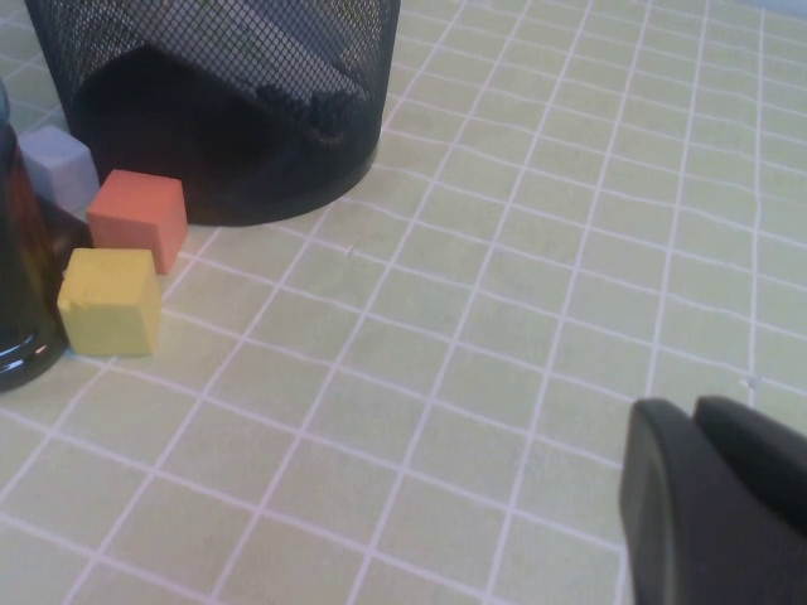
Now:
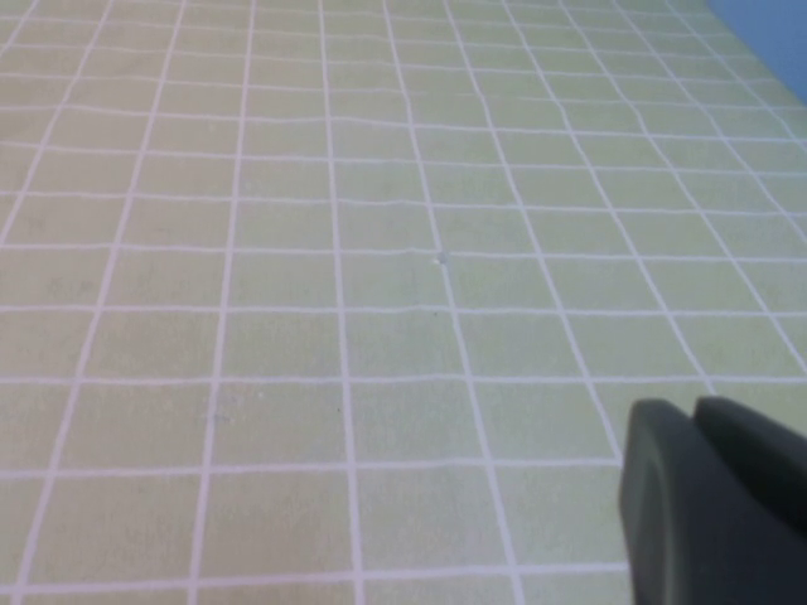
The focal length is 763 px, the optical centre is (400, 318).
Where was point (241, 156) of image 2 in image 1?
[590, 227]
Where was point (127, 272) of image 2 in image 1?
[480, 316]
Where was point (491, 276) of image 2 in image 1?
[794, 414]
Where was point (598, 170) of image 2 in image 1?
out of view
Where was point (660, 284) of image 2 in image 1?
out of view
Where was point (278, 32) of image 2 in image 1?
[648, 100]
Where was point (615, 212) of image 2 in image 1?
out of view
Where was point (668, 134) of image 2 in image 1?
out of view
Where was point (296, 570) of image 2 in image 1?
out of view
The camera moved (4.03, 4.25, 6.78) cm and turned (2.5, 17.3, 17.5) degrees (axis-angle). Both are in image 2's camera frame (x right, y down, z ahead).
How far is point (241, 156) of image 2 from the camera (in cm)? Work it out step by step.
Match in image 1: (590, 227)
Lens distortion: small
Corrected for the turn = (590, 227) rotated by (-2.5, -17.3, -17.5) degrees = (329, 245)
Shift in y = 245 - 156 = 89 px
Pixels from centre = 245 - 318 = -73 px
Depth = (focal length * move down - pixels from centre * move ahead) / shift = (763 * 4.25 - (-73) * 6.78) / 89 = (3242.75 - (-494.94)) / 89 = 3737.69 / 89 = 42.0 cm
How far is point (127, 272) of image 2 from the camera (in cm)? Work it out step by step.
Match in image 1: (480, 316)
Lens distortion: small
Corrected for the turn = (480, 316) rotated by (-2.5, -17.3, -17.5) degrees = (252, 360)
Shift in x = 252 - 127 = 125 px
Pixels from centre = 252 - 400 = -148 px
Depth = (focal length * move right - pixels from centre * move ahead) / shift = (763 * 4.03 - (-148) * 6.78) / 125 = (3074.89 - (-1003.44)) / 125 = 4078.33 / 125 = 32.6 cm
